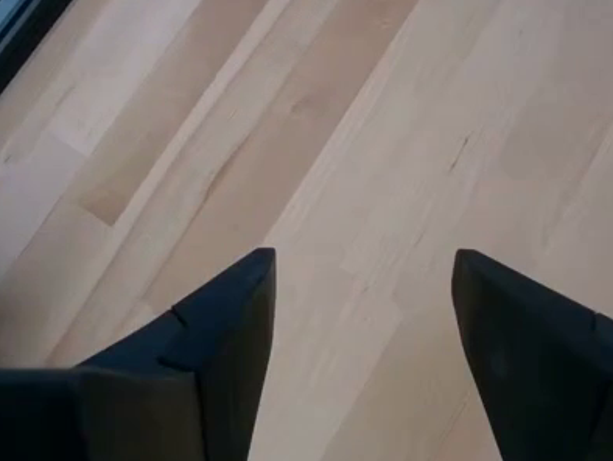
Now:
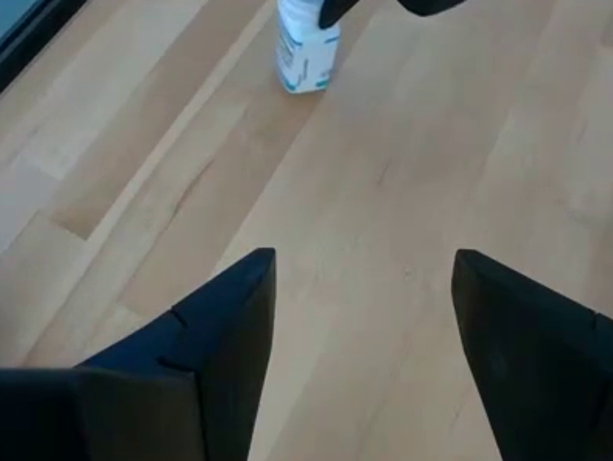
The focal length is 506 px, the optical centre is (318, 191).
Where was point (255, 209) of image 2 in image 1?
[298, 196]
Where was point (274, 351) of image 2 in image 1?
[313, 371]
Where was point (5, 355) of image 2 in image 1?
[33, 347]
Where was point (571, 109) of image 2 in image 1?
out of view
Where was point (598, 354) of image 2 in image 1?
on the gripper
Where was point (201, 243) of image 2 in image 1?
[234, 236]
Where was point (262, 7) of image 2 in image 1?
out of view
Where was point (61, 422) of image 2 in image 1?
on the gripper
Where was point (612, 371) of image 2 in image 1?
on the gripper
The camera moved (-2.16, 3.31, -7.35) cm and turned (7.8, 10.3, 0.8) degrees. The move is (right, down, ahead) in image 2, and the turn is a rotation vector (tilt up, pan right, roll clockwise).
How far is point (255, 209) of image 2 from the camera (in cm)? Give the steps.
Same point in image 1: (298, 196)
Lens distortion: small
With the camera's turn undone = (298, 196) rotated by (-7.8, -10.3, -0.8) degrees = (205, 267)
Disparity in y = 267 - 209 = 58 px
Pixels from centre = 267 - 191 = 76 px
Depth = (focal length × move down - pixels from centre × move ahead) / disparity = (506 × 3.31 - 76 × (-7.35)) / 58 = (1674.86 - (-558.6)) / 58 = 2233.46 / 58 = 38.5 cm
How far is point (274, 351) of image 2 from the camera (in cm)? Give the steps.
Same point in image 1: (313, 371)
Lens distortion: small
With the camera's turn undone = (313, 371) rotated by (-7.8, -10.3, -0.8) degrees = (221, 458)
Disparity in y = 458 - 351 = 107 px
Pixels from centre = 458 - 191 = 267 px
Depth = (focal length × move down - pixels from centre × move ahead) / disparity = (506 × 3.31 - 267 × (-7.35)) / 107 = (1674.86 - (-1962.45)) / 107 = 3637.31 / 107 = 34.0 cm
